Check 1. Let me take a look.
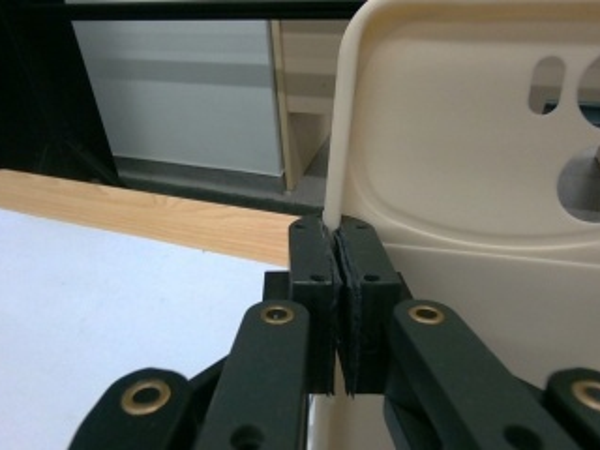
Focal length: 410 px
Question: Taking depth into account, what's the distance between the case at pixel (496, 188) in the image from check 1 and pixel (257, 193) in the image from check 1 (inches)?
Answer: 60.5 inches.

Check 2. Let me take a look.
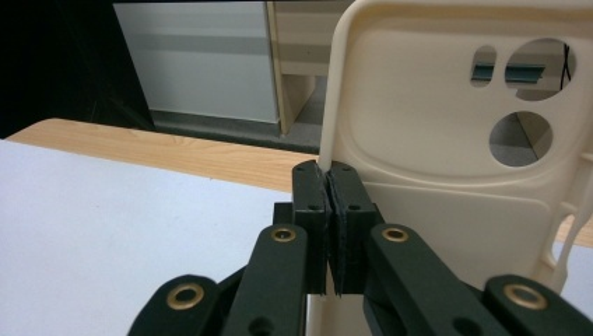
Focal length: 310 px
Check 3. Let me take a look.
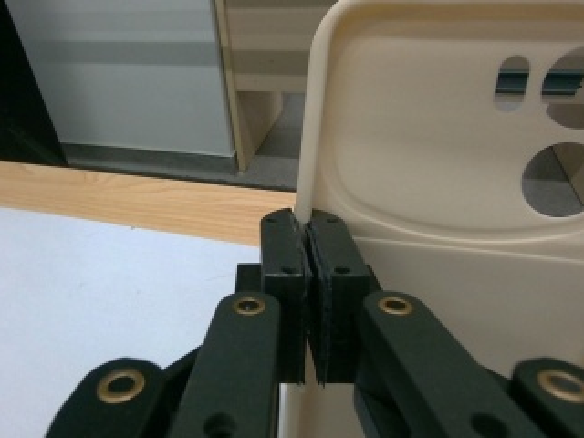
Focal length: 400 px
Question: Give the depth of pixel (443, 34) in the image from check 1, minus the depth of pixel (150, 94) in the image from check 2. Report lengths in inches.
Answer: -62.2 inches.

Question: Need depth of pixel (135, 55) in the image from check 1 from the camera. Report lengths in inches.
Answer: 57.4 inches.

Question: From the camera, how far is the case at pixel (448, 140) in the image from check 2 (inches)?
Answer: 4.9 inches.

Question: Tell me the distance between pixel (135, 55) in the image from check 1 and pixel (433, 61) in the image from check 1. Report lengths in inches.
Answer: 62.5 inches.

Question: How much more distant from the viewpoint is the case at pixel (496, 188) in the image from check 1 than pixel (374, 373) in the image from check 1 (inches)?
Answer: 1.9 inches.

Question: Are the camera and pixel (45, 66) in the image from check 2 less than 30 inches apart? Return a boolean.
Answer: False

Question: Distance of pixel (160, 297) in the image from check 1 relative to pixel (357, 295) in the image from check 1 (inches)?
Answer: 10.4 inches.

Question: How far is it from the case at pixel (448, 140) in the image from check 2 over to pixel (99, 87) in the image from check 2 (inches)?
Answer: 60.8 inches.

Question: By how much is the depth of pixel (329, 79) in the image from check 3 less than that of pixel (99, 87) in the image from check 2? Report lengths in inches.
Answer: 47.0 inches.

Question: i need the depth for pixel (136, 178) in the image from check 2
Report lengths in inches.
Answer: 13.5 inches.

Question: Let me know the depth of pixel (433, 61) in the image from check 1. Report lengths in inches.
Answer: 4.7 inches.

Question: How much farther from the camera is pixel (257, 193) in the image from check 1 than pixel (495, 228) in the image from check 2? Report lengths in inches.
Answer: 59.8 inches.

